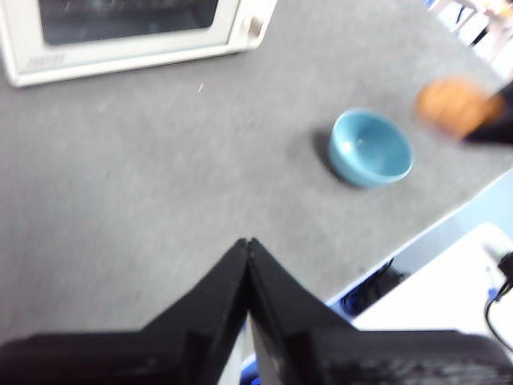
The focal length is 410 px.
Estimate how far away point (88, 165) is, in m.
0.483
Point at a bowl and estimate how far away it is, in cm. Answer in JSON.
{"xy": [372, 147], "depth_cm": 62.3}
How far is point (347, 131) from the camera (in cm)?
61.5
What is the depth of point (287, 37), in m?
0.732
